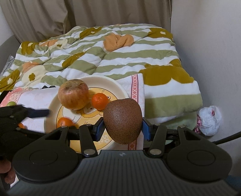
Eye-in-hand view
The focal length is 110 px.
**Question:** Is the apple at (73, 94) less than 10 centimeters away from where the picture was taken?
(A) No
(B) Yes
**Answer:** (A)

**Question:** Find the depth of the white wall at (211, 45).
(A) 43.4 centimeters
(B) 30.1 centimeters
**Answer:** (A)

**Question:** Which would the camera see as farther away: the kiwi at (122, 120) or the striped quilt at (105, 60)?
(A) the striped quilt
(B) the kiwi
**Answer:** (A)

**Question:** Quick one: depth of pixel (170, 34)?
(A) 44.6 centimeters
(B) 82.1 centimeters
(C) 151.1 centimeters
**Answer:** (B)

